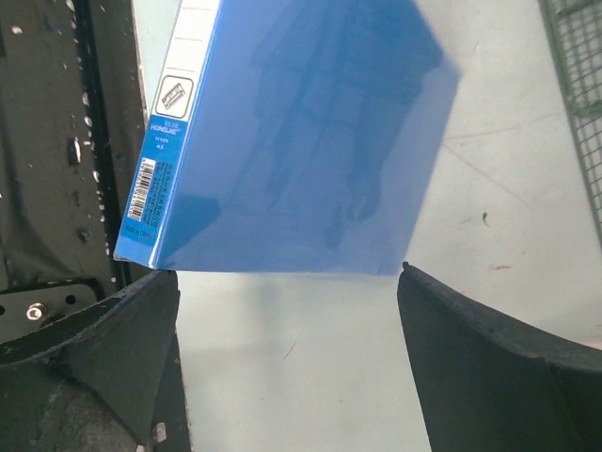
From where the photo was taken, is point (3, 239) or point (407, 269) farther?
point (3, 239)

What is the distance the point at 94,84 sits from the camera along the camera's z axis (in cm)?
24.5

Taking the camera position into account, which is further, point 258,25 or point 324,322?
point 324,322

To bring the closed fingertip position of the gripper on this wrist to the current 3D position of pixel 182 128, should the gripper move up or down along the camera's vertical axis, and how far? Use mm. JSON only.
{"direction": "up", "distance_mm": 48}

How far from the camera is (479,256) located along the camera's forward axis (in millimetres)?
338

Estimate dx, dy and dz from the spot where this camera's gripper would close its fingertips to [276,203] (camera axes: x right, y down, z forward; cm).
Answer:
(-0.5, -2.6, 1.9)

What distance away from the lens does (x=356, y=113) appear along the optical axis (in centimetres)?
20.3

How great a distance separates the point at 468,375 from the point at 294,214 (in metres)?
0.106

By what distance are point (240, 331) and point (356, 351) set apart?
3.73 inches

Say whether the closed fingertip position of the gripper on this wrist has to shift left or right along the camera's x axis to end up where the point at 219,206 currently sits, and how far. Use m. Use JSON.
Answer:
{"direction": "left", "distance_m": 0.024}

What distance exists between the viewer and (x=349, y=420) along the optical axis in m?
0.328

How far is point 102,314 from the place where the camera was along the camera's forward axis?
9.5 centimetres

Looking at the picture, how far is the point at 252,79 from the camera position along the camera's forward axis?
0.466ft

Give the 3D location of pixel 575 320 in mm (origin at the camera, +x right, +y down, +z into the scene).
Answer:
(253, 87, 376)

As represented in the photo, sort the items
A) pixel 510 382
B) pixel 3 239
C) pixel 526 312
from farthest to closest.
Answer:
pixel 526 312 → pixel 3 239 → pixel 510 382

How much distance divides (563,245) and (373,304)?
0.609 ft

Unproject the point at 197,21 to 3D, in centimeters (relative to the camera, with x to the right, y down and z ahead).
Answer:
(-3.4, -6.7, 13.0)

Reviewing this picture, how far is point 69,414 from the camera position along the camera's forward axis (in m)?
0.073

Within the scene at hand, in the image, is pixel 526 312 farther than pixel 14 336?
Yes

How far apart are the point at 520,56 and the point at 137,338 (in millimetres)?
346

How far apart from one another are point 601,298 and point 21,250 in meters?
0.476

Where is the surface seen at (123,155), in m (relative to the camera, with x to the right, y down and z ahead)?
(-0.114, -0.045, 0.258)

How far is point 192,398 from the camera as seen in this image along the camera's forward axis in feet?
0.955

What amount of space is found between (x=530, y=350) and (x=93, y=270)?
254 mm

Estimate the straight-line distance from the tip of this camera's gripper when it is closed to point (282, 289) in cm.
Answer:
15.0

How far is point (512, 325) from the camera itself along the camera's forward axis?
0.302 ft

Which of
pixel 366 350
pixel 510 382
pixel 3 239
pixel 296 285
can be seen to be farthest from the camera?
pixel 366 350
